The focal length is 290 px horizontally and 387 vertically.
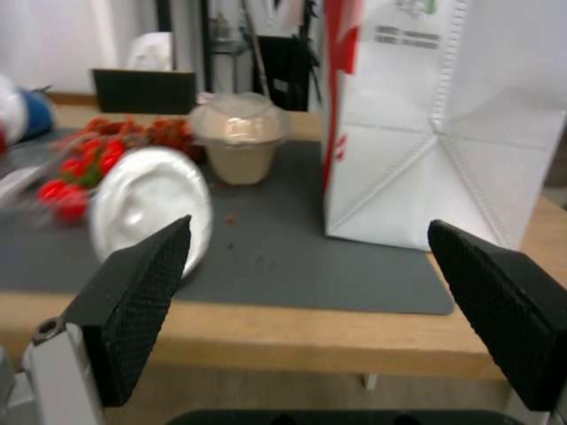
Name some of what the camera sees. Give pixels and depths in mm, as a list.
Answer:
- lidded cup (148,207): 234 mm

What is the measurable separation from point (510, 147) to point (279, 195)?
0.260 m

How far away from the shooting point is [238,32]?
2.439 meters

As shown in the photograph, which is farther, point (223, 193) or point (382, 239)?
point (223, 193)

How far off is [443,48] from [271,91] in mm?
2638

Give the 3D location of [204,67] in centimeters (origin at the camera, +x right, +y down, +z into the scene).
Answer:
(-37.2, -51.0, 133.6)

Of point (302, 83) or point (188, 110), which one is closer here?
point (188, 110)

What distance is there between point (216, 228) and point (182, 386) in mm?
897

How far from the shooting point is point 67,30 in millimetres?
734

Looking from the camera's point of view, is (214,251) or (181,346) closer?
(181,346)

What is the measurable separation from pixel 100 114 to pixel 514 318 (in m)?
0.851

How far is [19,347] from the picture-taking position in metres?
0.227

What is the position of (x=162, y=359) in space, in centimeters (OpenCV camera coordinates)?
(-9.8, 9.0, 23.1)

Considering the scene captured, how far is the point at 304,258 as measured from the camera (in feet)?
0.969

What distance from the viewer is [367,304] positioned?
249mm

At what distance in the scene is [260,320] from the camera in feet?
0.769

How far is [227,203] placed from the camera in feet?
1.250

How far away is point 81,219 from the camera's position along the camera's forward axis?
336 millimetres
